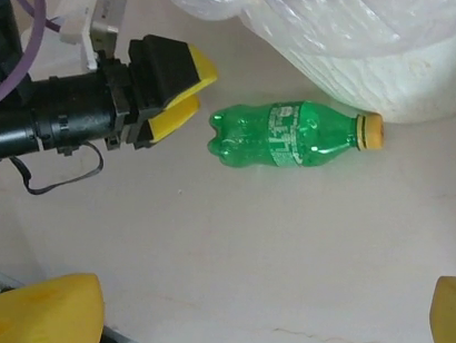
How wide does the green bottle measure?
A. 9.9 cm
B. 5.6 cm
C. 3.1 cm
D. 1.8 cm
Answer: B
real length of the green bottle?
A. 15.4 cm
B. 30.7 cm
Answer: A
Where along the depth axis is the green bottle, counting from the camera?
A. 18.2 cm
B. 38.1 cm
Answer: B
